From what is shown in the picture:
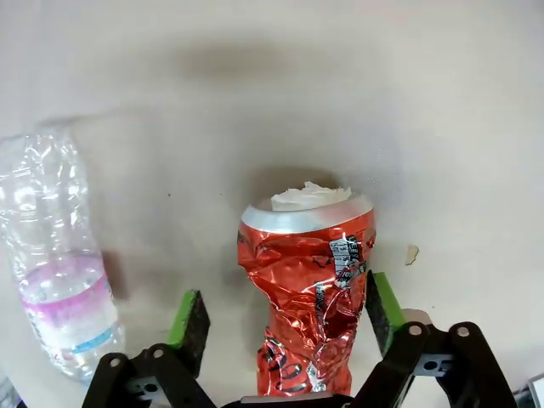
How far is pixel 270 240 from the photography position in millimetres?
113

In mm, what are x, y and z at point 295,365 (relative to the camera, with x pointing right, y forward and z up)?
(11, 132, -74)

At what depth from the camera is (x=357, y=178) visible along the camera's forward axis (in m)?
0.147

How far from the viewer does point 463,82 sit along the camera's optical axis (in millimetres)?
130

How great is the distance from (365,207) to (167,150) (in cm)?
9.8

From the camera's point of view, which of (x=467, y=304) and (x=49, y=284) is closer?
(x=49, y=284)

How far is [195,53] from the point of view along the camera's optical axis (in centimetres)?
13.2

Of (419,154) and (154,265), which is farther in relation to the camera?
(154,265)

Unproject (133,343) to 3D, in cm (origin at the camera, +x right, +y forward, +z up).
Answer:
(-9.6, 18.3, -9.3)

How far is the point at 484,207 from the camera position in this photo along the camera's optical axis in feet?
0.489

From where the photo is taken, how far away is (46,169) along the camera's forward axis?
0.124 metres

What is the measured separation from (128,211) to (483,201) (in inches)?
7.84

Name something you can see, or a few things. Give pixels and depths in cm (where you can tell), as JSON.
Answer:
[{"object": "red can", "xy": [311, 288], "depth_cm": 11.7}, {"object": "water bottle", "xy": [55, 280]}, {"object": "bare table", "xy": [426, 103], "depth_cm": 13.5}]

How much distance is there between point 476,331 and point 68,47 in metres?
0.234

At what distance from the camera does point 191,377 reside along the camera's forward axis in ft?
0.263

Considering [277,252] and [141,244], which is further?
[141,244]

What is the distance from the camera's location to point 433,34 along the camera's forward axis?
0.407 feet

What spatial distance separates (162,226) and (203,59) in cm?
8.8
